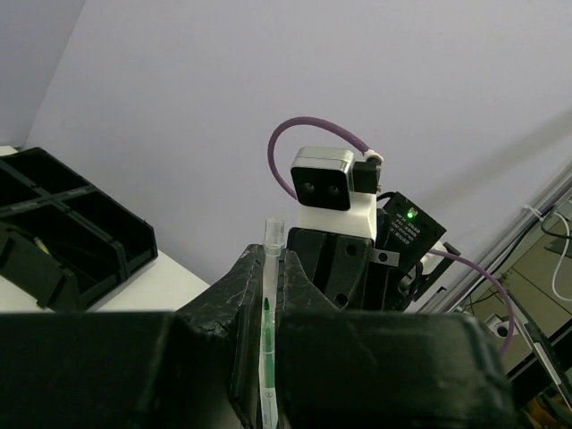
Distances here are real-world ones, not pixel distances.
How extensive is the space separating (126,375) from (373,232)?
0.238m

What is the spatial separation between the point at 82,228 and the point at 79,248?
0.139 ft

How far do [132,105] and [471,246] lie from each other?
2.635 feet

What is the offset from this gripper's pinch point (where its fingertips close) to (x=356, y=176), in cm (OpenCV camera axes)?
(5.5, -4.5, 9.5)

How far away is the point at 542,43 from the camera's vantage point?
0.645 m

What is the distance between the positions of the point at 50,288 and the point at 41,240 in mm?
150

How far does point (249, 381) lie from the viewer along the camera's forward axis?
0.084 metres

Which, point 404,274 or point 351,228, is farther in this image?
point 404,274

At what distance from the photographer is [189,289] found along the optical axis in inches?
29.57

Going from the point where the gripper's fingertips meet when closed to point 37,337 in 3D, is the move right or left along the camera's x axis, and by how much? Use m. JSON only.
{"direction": "left", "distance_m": 0.017}

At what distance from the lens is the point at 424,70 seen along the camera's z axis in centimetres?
68.0

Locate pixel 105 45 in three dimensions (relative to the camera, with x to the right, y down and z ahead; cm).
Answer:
(-38.3, -36.7, 73.8)

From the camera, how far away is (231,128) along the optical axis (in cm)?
75.4

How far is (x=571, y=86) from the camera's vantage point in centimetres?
65.8

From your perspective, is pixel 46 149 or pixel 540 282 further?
pixel 540 282

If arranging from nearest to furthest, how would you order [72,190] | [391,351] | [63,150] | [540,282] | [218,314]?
[391,351] → [218,314] → [72,190] → [63,150] → [540,282]

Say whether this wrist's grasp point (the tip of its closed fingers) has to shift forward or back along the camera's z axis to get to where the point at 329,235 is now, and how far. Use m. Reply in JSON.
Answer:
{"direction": "forward", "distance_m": 0.097}

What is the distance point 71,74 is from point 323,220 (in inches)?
30.64

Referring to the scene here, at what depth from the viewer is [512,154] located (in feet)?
2.301

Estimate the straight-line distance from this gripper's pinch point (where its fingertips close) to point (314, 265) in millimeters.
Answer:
92

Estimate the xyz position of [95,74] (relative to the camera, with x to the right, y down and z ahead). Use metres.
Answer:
(-0.417, -0.312, 0.758)

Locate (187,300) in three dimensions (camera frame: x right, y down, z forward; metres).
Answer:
(-0.202, 0.169, 0.714)

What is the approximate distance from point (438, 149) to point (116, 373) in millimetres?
775

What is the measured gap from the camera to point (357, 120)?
72.0cm

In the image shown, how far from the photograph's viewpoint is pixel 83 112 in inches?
30.82

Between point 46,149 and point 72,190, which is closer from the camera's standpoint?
point 72,190

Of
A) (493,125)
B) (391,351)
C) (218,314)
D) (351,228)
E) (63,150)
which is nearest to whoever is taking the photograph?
(391,351)
